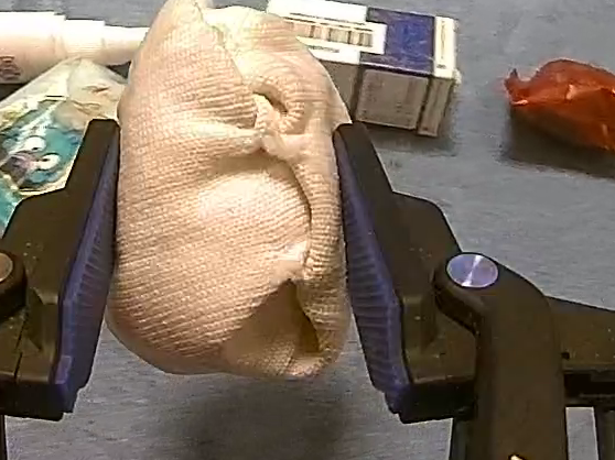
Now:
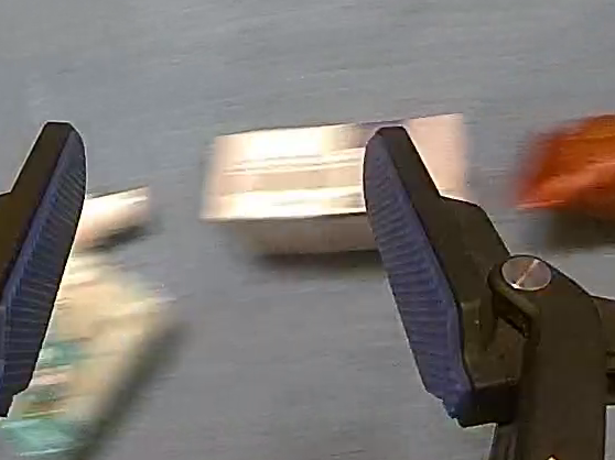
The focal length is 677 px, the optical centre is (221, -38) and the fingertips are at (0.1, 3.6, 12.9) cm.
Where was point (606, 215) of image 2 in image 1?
[556, 131]
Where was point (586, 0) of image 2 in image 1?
[551, 3]
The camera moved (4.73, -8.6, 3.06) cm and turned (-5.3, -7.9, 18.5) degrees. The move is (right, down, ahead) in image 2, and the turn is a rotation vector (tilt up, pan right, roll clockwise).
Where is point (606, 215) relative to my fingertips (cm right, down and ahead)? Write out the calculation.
In image 1: (556, 131)
Lens distortion: too large to triangulate
Depth by eye ≈ 18.1 cm
Right of the camera ≈ 12.4 cm
Down from the camera ≈ 8.1 cm
From the fingertips = (right, down, depth) − fingertips = (12.4, 8.1, 18.1) − (0.1, 3.6, 12.9) = (12.3, 4.5, 5.2) cm
Would the fingertips close on that exact spot? no
